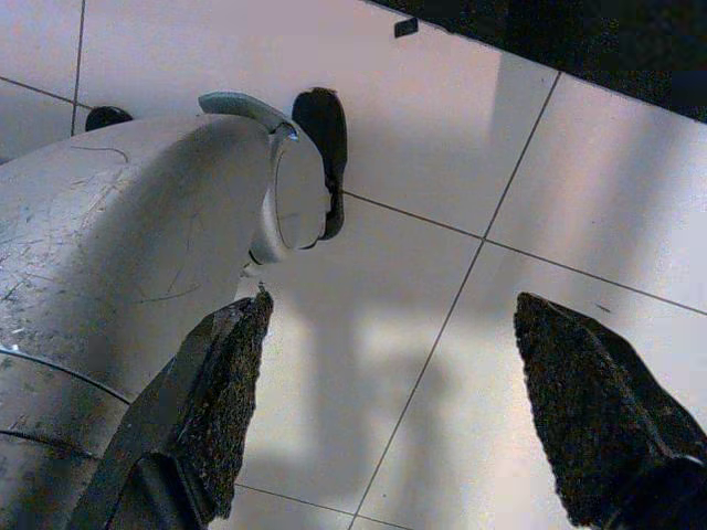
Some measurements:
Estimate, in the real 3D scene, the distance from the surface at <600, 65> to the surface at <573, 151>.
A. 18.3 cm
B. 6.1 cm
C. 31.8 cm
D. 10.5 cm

D.

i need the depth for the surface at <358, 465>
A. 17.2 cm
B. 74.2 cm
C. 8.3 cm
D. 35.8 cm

B.

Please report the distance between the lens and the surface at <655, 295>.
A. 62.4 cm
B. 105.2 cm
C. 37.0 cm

A.

